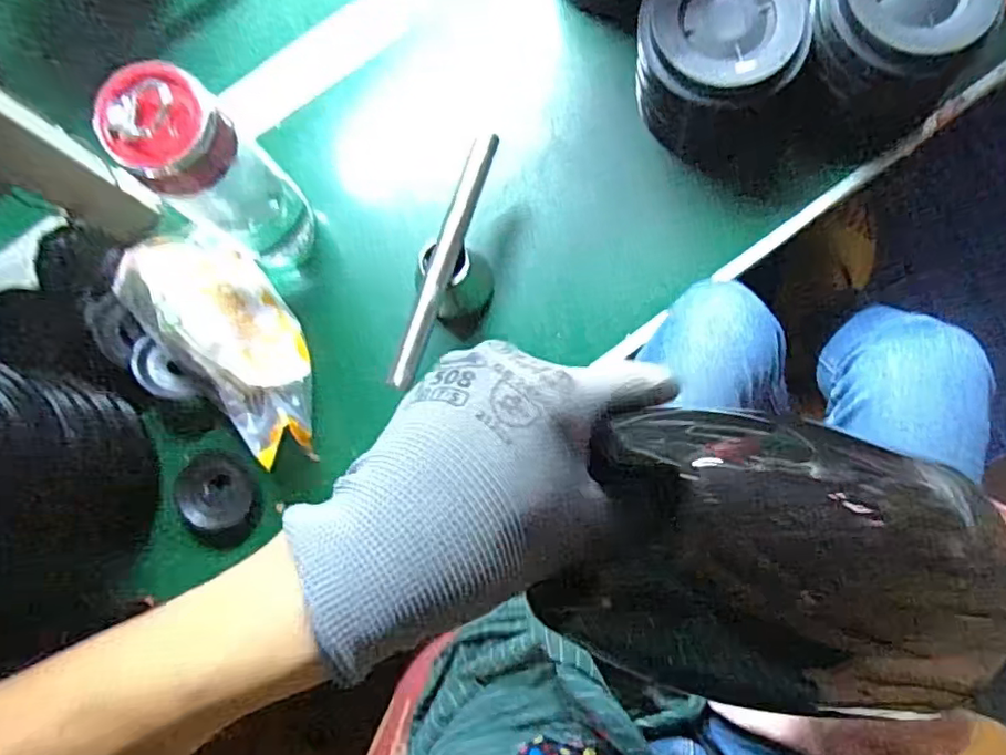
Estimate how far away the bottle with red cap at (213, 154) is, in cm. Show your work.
Edges: (105, 81), (315, 241)
Physical size ≈ 18.6 cm
Size in the image = sqrt((315 - 105)^2 + (241 - 81)^2) = 264 px
Focal length ≈ 660 px
Depth = focal length * physical size / size in the image = 660 * 18.6 / 264 = 46.5 cm
